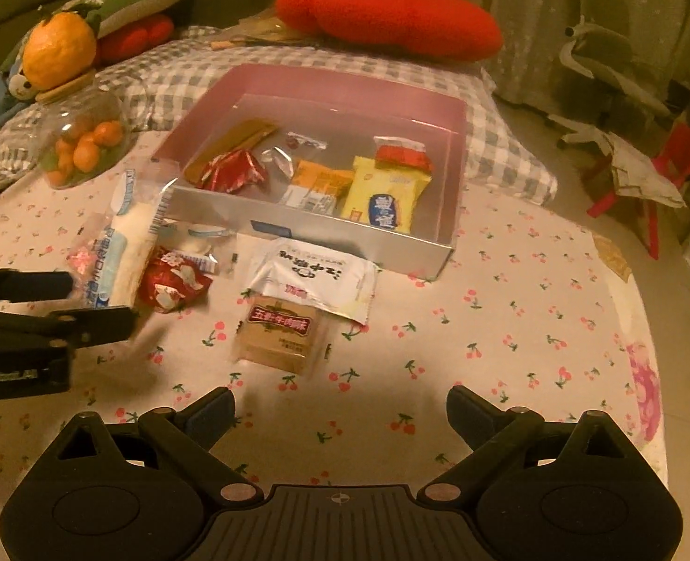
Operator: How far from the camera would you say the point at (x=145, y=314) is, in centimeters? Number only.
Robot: 20.8
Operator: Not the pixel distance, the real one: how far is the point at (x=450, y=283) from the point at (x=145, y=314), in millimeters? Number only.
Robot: 219
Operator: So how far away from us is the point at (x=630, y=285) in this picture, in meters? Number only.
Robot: 0.280
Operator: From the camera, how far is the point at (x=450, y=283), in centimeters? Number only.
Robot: 25.1
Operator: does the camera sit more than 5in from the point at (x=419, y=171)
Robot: Yep.
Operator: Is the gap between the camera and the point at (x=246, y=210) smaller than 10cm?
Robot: Nope.
